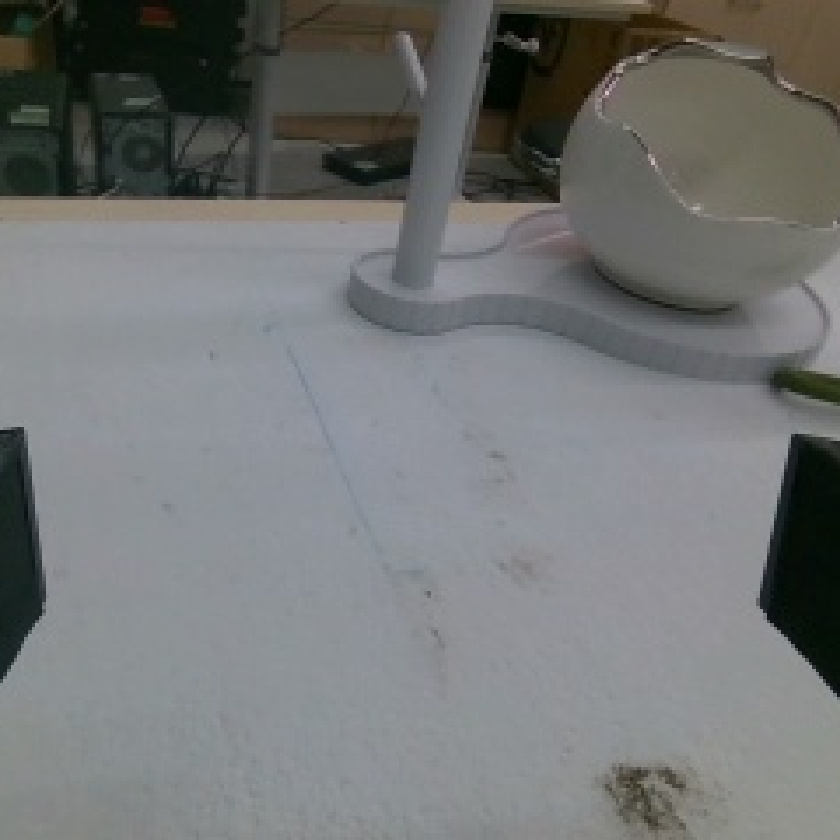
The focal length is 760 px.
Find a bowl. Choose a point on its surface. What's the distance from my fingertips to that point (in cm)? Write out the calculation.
Where the fingertips would meet: pixel (390, 469), depth ≈ 11.4 cm
Bowl: pixel (719, 169), depth ≈ 40.3 cm
Ahead = object depth - fingertip depth = 40.3 - 11.4 = 28.9 cm
Right of the fingertips ≈ 20.0 cm
Down from the fingertips ≈ -14.1 cm
Straight-line distance = √(ahead² + right² + down²) = √(28.9² + 20.0² + (-14.1)²) = 37.9 cm
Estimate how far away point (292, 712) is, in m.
0.191
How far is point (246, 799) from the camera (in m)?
0.172
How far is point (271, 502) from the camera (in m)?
0.250
